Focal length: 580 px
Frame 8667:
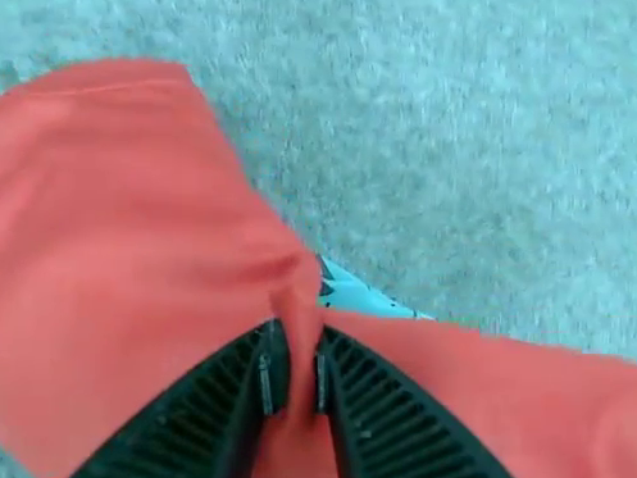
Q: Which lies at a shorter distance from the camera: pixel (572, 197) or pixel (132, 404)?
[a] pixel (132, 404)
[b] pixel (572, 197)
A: a
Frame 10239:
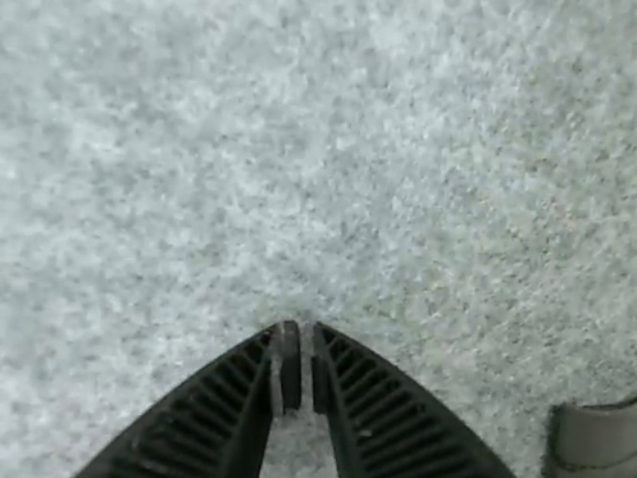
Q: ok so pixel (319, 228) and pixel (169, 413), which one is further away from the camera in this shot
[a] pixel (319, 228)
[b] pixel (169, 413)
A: a
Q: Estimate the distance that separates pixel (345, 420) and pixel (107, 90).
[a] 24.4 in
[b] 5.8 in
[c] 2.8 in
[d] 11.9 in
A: c
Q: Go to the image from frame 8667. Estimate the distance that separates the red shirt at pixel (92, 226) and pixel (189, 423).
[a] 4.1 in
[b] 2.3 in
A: a
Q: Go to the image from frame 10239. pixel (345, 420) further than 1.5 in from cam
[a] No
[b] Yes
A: b
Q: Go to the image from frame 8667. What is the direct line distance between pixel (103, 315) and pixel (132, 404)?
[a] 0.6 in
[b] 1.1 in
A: b
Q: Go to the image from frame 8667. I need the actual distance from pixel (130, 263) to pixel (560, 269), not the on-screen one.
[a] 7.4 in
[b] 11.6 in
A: b
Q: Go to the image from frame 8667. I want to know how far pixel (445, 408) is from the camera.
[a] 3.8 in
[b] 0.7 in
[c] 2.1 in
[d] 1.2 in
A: a
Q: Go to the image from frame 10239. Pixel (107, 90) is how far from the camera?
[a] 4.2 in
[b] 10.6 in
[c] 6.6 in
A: a
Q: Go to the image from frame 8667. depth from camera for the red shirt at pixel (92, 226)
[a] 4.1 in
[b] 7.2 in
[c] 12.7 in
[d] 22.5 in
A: b
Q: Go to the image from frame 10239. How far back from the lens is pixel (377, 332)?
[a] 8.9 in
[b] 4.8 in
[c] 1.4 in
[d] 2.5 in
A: b
